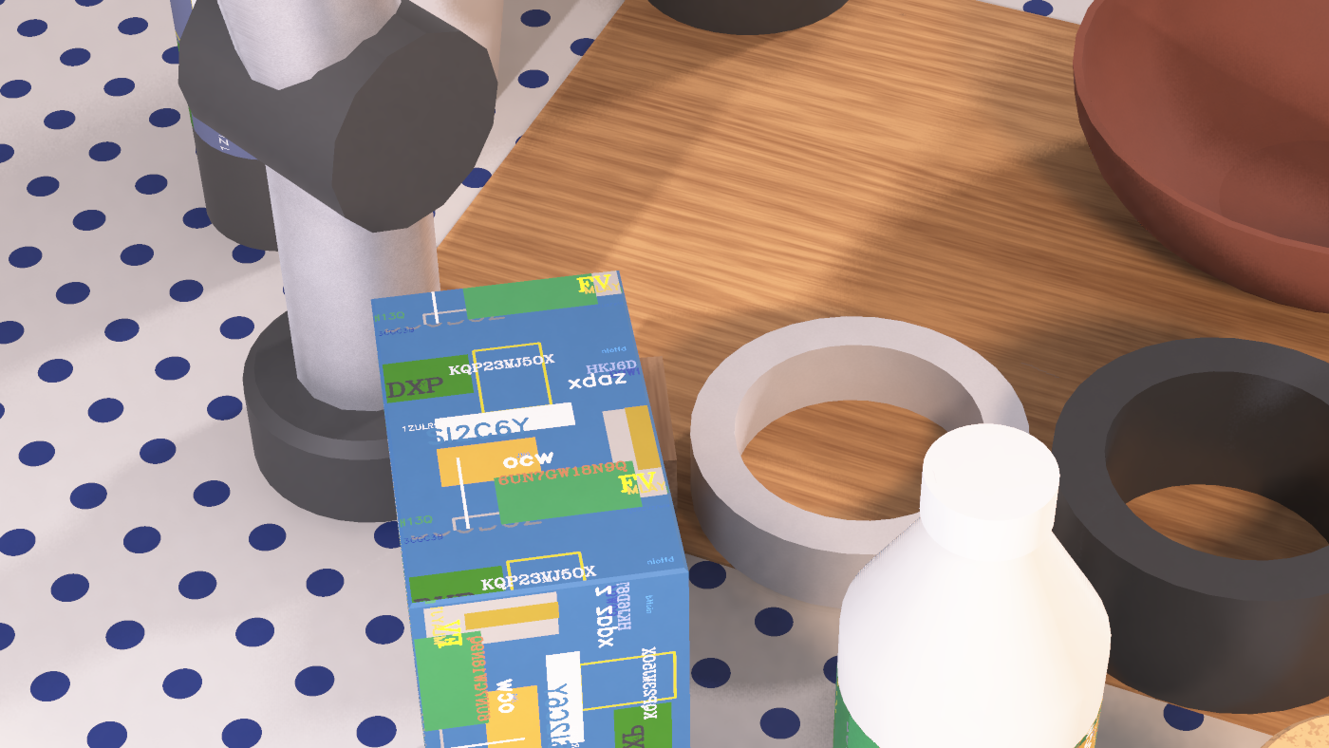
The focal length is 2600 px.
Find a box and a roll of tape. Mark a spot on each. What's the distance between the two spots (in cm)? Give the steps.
Box: at (533, 518), depth ≈ 56.6 cm
Roll of tape: at (1167, 587), depth ≈ 71.2 cm
Offset across the image ≈ 16.8 cm
Depth offset = 71.2 - 56.6 = 14.6 cm
Straight-line distance = √(offset across the image² + depth offset²) = √(16.8² + 14.6²) = 22.3 cm
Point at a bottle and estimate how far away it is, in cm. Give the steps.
Location: (974, 613)
Edge pixels: (850, 585), (1091, 585)
Size in pixels = 1091 - 850 = 241 px
Physical size ≈ 5.6 cm
Distance from the camera = focal length · physical size / size in pixels = 2600 · 5.6 / 241 = 60.4 cm
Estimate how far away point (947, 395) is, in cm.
81.3
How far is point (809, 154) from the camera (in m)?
0.93
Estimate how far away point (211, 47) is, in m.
0.71
